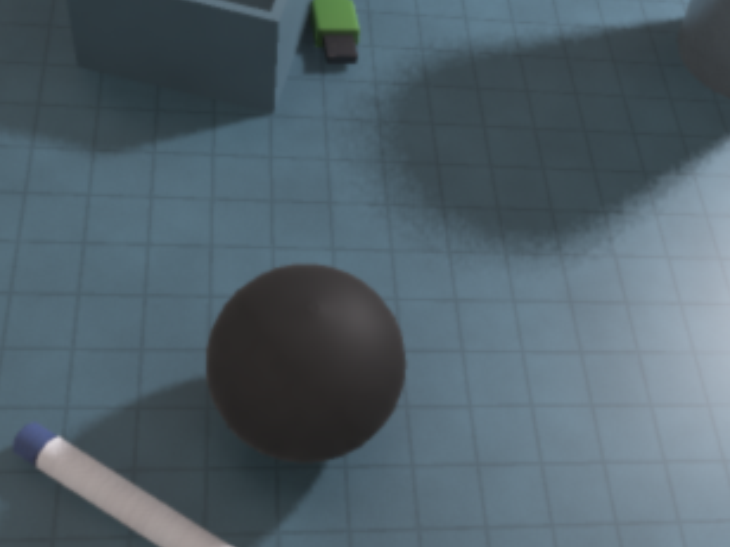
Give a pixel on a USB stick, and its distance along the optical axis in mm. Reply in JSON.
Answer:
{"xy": [335, 27], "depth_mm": 397}

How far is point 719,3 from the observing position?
0.391m

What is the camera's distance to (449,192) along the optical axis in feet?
1.202

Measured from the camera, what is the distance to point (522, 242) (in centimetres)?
35.7

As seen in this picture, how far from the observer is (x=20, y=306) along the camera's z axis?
1.041 feet

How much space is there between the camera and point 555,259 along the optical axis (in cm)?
35.4

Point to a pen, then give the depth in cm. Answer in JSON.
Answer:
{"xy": [141, 512], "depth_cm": 27.1}

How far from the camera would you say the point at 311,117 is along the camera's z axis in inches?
14.98

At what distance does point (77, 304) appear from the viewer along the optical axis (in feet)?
1.050

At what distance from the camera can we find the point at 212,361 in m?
0.270

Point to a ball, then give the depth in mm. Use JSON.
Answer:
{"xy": [306, 363], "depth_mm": 255}
